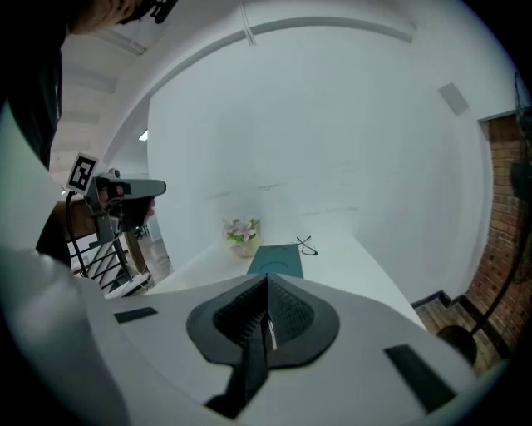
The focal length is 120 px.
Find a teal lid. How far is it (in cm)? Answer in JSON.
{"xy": [276, 260], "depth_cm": 38.0}
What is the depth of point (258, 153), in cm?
58.2
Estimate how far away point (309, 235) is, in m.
0.605
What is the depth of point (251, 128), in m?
0.561
